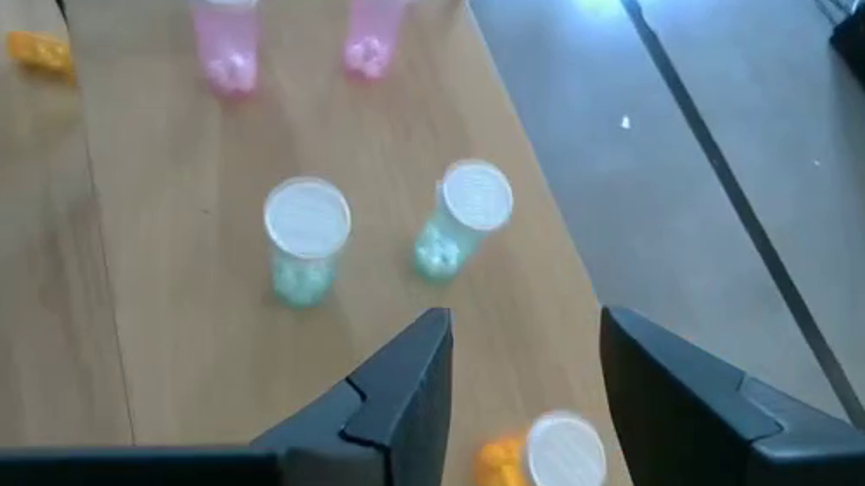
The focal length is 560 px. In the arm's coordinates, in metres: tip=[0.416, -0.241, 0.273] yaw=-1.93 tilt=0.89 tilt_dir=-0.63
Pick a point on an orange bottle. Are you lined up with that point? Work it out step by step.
Orange bottle: at (540, 460)
Where the gripper would land if lowered straight down: (405, 428)
Offset right in the picture ~ 0.031 m
Offset up in the picture ~ -0.016 m
Picture right, in the arm's axes = (cos(yaw), sin(yaw)) = (cos(-1.93), sin(-1.93)) = (-0.352, -0.936)
Picture up, in the arm's axes = (-sin(yaw), cos(yaw)) = (0.936, -0.352)
Move = offset right * picture right + offset up * picture up = 0.031 * (-0.352, -0.936) + (-0.016) * (0.936, -0.352) = (-0.026, -0.023) m
New position = tip + move = (0.416, -0.241) + (-0.026, -0.023) = (0.390, -0.264) m
Distance to move = sqrt((-0.026)**2 + (-0.023)**2) = 0.035 m
Lined up (within 0.02 m)? 0.035 >= 0.02, so no
